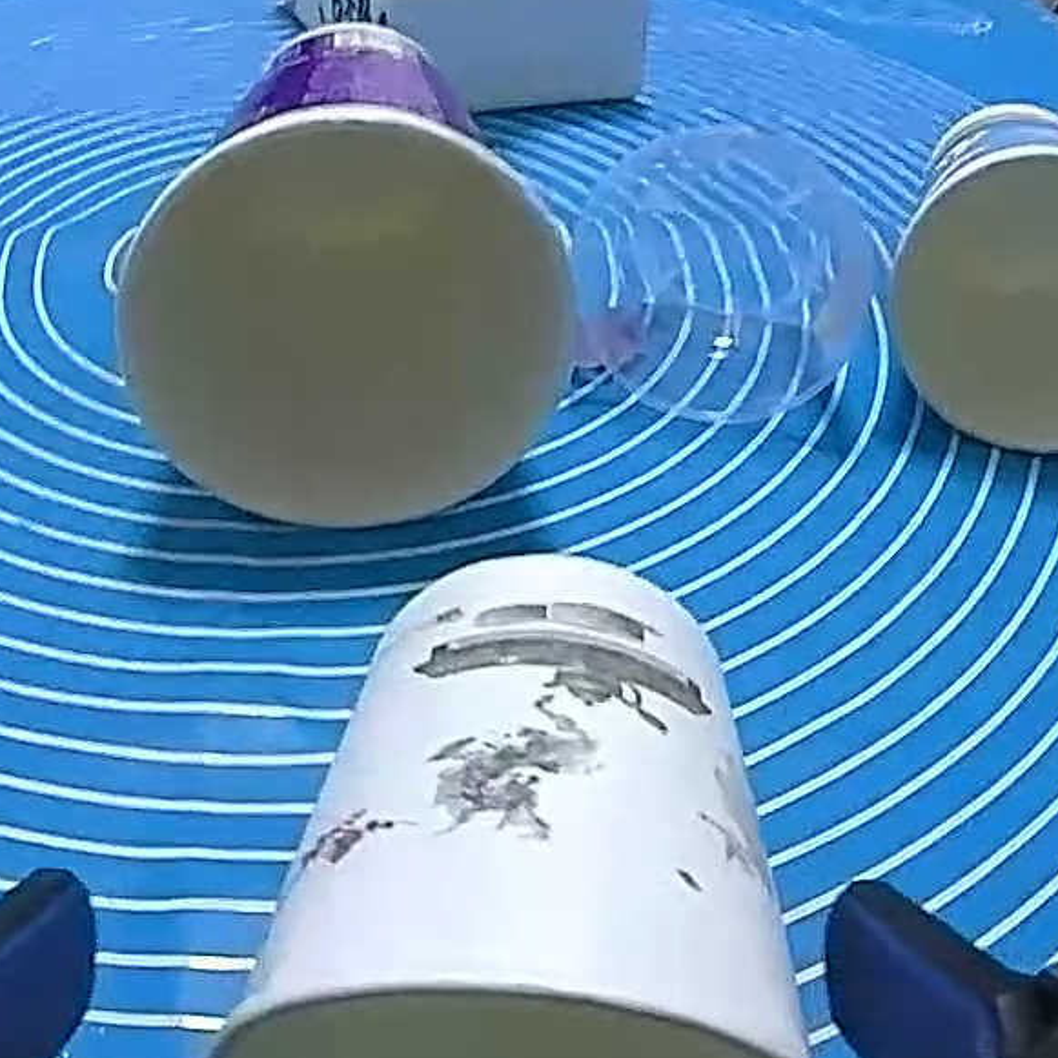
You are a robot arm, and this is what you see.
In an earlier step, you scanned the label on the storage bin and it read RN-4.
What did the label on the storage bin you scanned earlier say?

RN-4

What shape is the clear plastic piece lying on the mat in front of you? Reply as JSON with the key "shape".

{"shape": "round"}

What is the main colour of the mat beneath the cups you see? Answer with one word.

Blue

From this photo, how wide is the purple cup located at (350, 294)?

79 mm

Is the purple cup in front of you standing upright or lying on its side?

lying on its side

